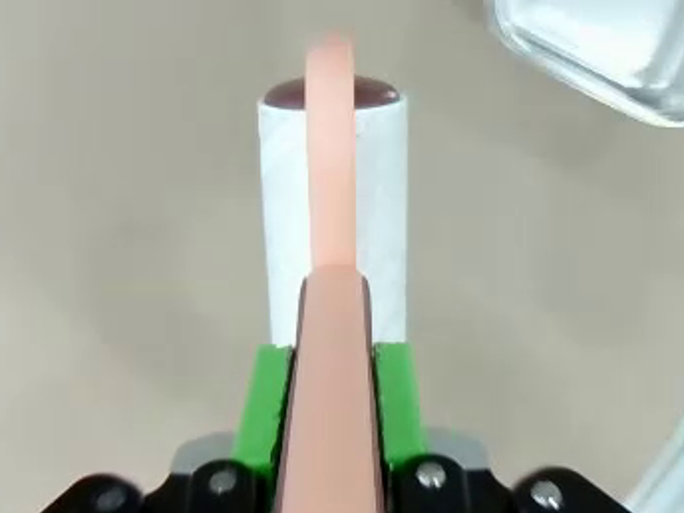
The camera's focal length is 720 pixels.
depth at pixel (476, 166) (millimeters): 392
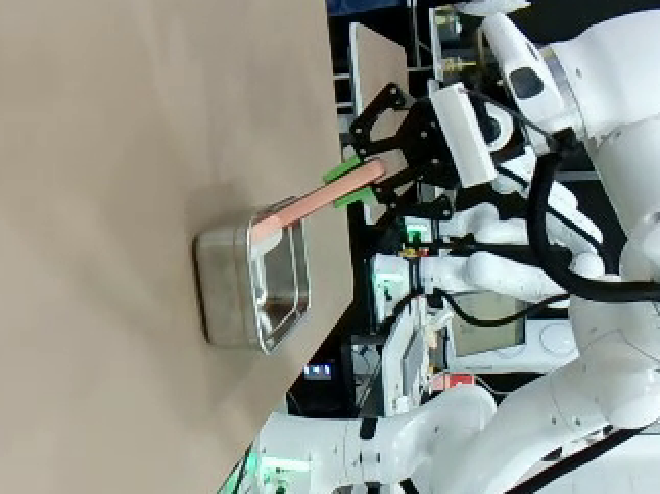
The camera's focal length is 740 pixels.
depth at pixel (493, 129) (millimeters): 567
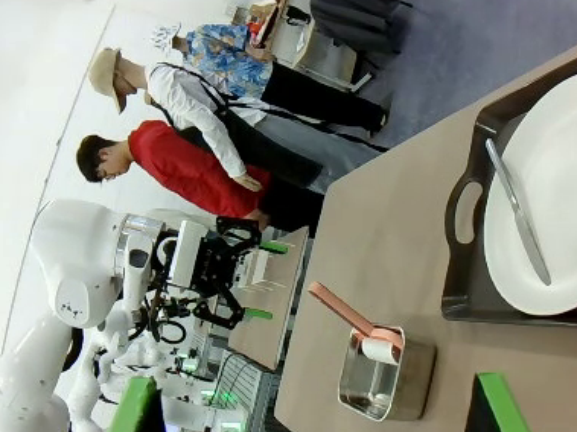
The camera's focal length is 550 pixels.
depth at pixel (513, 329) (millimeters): 553
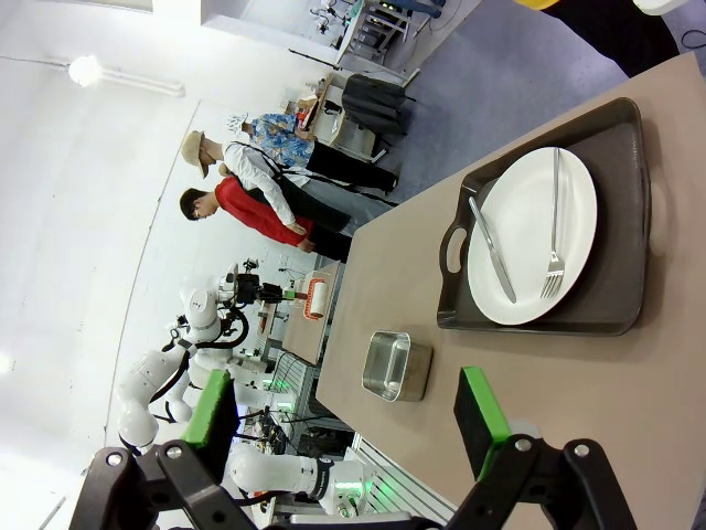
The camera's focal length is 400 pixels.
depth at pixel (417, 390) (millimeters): 676
